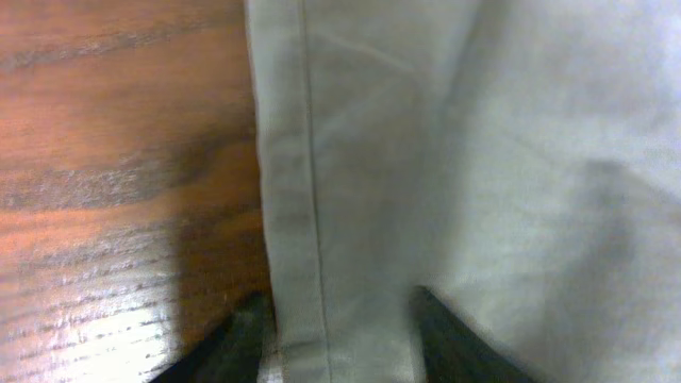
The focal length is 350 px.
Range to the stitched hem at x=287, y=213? roughly 9.8 cm
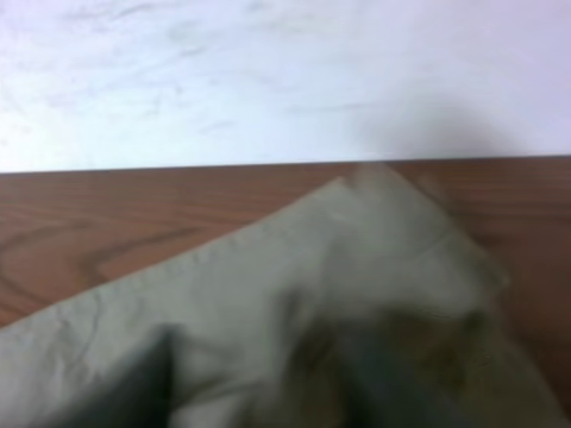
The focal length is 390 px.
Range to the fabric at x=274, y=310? roughly 22.7 cm
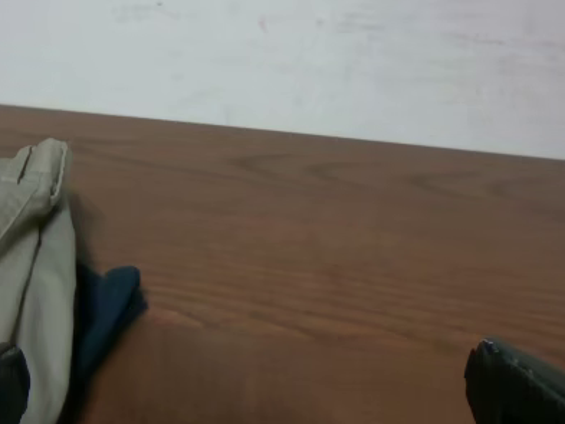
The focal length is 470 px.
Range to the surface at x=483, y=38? roughly 54.2 cm
